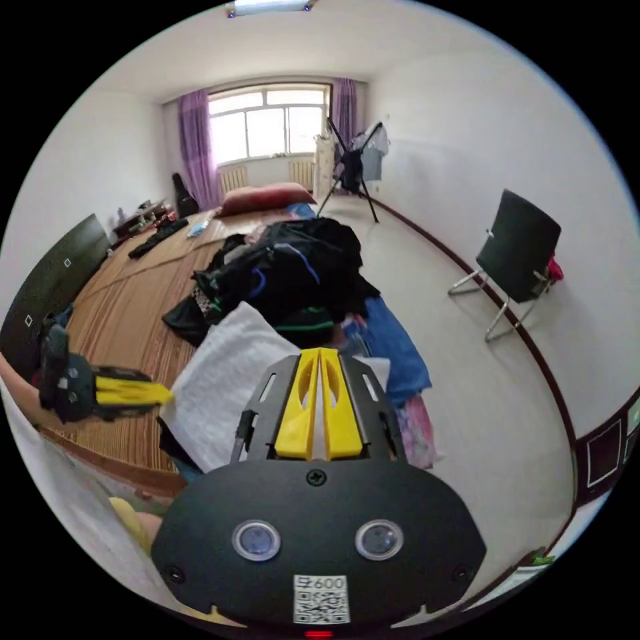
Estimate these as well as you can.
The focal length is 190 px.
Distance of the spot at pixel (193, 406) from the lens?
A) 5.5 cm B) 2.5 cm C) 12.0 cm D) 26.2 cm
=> D) 26.2 cm
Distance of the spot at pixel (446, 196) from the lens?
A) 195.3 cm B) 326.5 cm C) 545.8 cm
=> A) 195.3 cm
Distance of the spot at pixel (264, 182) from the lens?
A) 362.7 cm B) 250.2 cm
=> A) 362.7 cm
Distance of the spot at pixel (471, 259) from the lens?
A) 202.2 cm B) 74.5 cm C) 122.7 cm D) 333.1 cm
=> A) 202.2 cm
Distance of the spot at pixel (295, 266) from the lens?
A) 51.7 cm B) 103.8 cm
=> A) 51.7 cm
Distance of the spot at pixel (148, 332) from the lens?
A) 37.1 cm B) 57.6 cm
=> B) 57.6 cm
